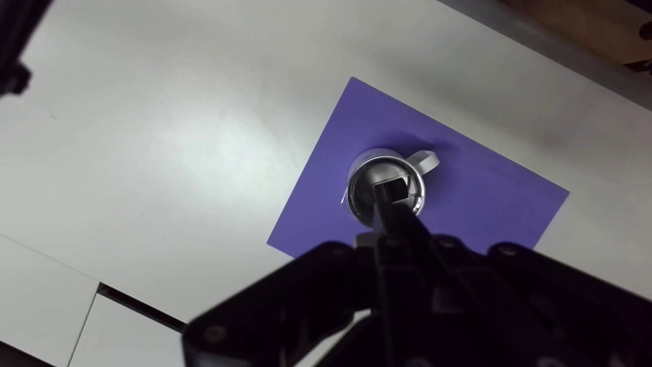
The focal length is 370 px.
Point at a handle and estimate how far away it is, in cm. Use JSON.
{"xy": [426, 161], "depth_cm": 41.6}
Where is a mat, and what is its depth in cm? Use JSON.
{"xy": [330, 153], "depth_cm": 50.4}
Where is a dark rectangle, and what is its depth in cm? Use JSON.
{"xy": [392, 189], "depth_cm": 41.3}
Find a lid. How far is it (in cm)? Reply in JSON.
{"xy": [362, 186], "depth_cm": 41.7}
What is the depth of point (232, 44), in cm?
48.6
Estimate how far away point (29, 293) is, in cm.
57.7
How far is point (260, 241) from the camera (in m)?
0.536
